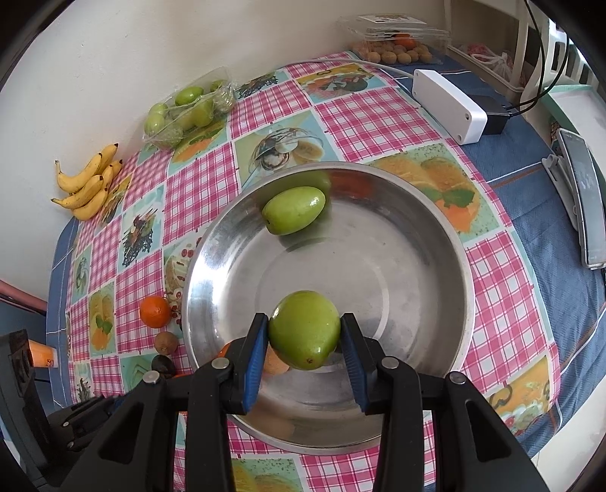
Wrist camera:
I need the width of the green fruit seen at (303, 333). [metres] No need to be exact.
Probably around 0.03 metres.
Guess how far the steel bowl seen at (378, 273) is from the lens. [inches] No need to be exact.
The depth is 7 inches.
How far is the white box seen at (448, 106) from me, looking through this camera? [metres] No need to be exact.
Depth: 0.18 metres.
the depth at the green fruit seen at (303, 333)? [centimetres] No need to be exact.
Its depth is about 10 centimetres.
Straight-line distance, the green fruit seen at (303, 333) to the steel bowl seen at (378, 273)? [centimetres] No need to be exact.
Roughly 11 centimetres in a straight line.
